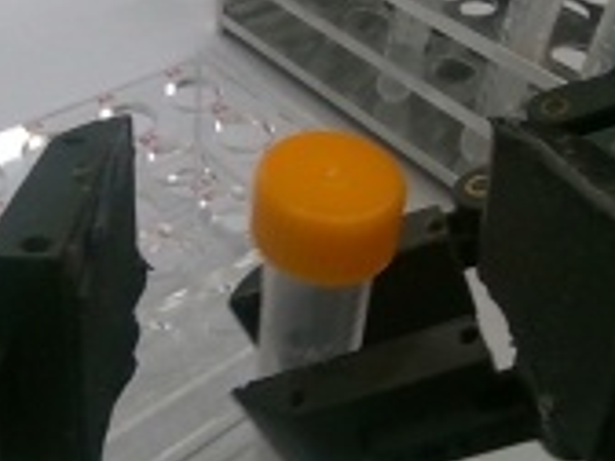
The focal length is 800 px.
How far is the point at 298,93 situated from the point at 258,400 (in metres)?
0.259

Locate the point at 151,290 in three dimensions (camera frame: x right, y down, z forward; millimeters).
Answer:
(-37, 14, 187)

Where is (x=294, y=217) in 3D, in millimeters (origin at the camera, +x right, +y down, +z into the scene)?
(-2, -2, 110)

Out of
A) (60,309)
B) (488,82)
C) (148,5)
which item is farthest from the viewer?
(148,5)

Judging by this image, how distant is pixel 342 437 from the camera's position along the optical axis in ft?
0.402

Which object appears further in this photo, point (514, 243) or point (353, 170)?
point (353, 170)

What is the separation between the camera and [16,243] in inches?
2.99

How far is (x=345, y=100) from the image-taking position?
34.3cm

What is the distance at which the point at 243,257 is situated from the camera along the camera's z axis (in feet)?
0.645

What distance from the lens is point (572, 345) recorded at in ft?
0.272

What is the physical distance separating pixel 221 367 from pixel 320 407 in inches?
4.63

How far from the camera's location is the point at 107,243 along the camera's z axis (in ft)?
0.289

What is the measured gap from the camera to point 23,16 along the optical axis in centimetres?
39.2

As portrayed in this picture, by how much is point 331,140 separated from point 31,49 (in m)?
0.295

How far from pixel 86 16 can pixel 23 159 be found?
0.696 ft

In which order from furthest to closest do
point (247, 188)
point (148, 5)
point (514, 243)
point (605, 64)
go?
point (148, 5), point (605, 64), point (247, 188), point (514, 243)

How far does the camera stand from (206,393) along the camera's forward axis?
0.780ft

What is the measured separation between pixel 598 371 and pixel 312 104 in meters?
0.294

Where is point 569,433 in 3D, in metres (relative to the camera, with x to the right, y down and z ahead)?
(0.026, 0.020, 0.085)

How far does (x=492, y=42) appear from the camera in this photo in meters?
0.274

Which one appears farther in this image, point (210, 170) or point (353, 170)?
point (210, 170)

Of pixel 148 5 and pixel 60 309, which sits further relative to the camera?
pixel 148 5
